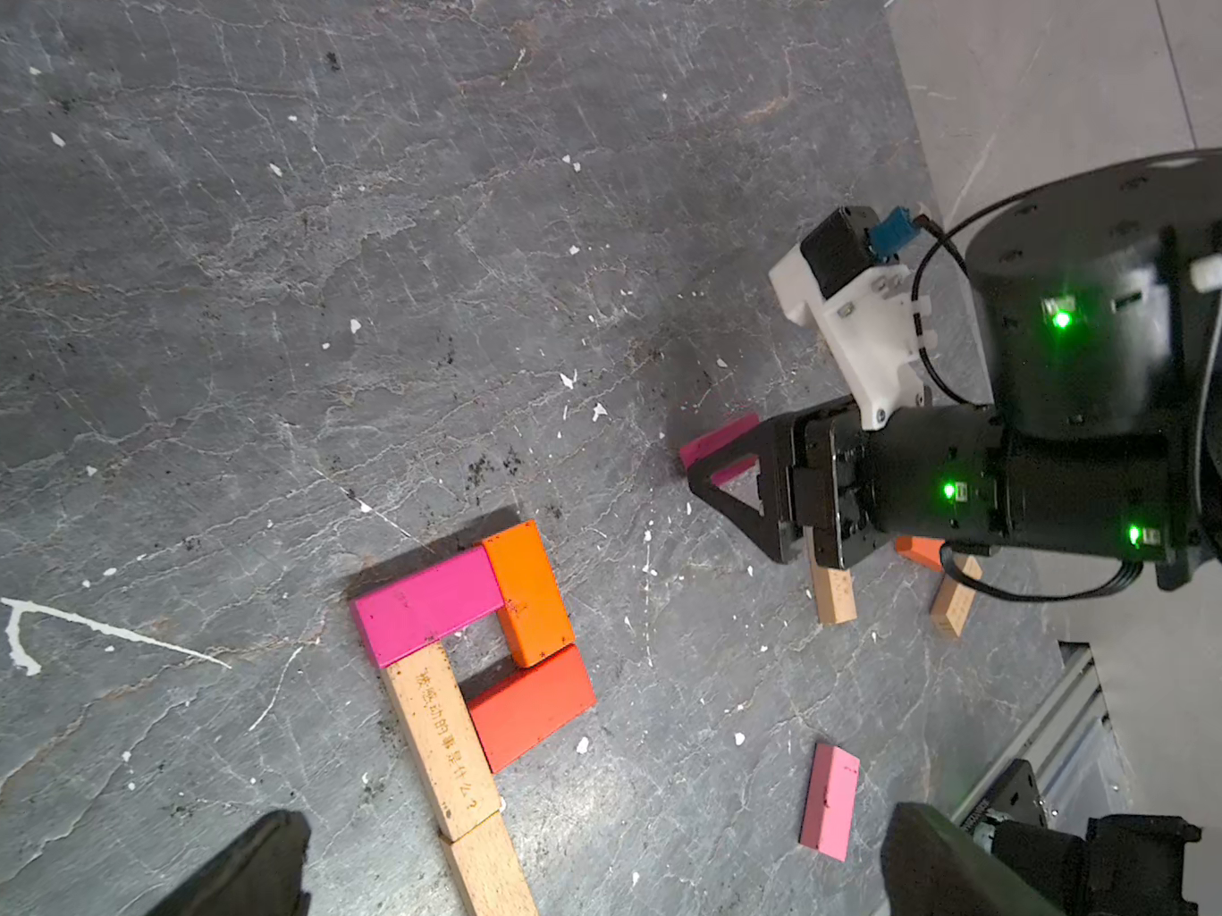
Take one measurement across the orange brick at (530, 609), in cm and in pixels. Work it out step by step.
True size ≈ 6.0 cm
Endpoints: (504, 531), (547, 658)
Size in the image = √((547 − 504)² + (658 − 531)²) = 134 px
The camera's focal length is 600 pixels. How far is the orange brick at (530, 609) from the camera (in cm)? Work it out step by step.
Distance = focal length × true size ÷ size in the image = 600 × 6.0 ÷ 134 = 26.9 cm
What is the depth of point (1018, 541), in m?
0.241
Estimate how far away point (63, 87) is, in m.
0.223
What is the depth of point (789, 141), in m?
0.485
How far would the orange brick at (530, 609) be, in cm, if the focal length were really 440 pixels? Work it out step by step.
Distance = focal length × true size ÷ size in the image = 440 × 6.0 ÷ 134 = 19.7 cm
